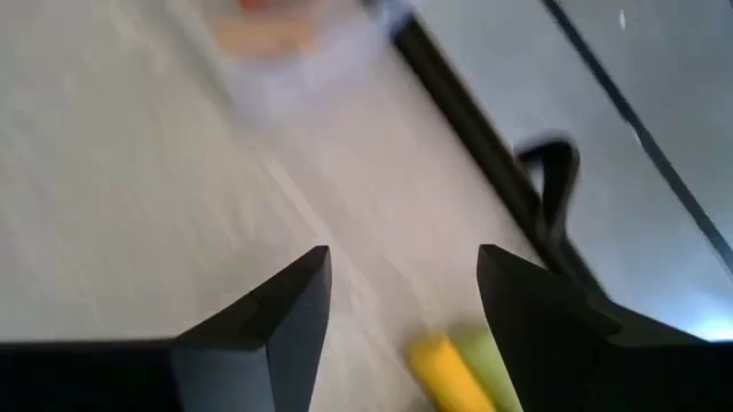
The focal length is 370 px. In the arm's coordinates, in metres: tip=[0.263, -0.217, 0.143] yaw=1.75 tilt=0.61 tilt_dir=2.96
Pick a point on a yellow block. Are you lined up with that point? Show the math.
Yellow block: pixel (441, 369)
Spot straight below the gripper: (329, 276)
Error right in the picture ~ 0.069 m
Error up in the picture ~ -0.057 m
Picture right, in the arm's axes = (cos(yaw), sin(yaw)) = (cos(1.75), sin(1.75)) = (-0.178, 0.984)
Picture up, in the arm's axes = (-sin(yaw), cos(yaw)) = (-0.984, -0.178)
Move = error right * picture right + error up * picture up = 0.069 * (-0.178, 0.984) + (-0.057) * (-0.984, -0.178) = (0.044, 0.078) m
Target = tip + move = (0.263, -0.217) + (0.044, 0.078) = (0.307, -0.139) m
Length of the move = sqrt(0.044**2 + 0.078**2) = 0.090 m
Lined up (within 0.02 m)? 0.090 >= 0.02, so no
